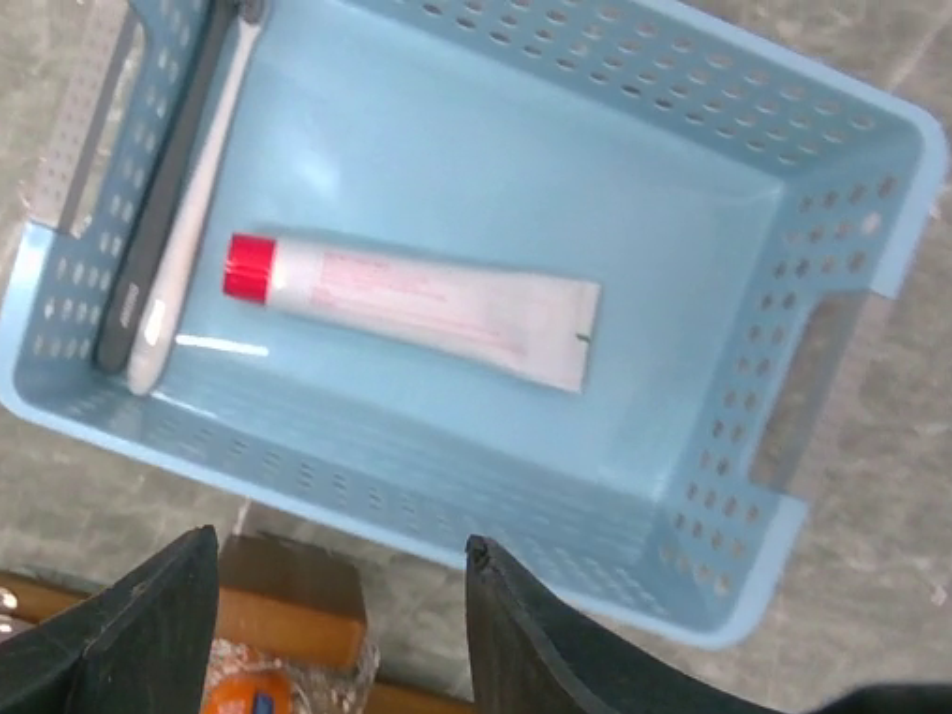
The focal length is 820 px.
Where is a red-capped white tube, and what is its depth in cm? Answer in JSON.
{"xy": [413, 297], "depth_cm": 34.1}
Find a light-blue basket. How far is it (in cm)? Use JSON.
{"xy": [759, 544], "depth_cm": 30.5}
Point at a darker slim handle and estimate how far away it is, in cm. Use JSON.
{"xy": [150, 207], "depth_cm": 34.4}
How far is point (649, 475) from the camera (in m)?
0.38
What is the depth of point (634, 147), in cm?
36.2
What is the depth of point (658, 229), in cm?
36.7
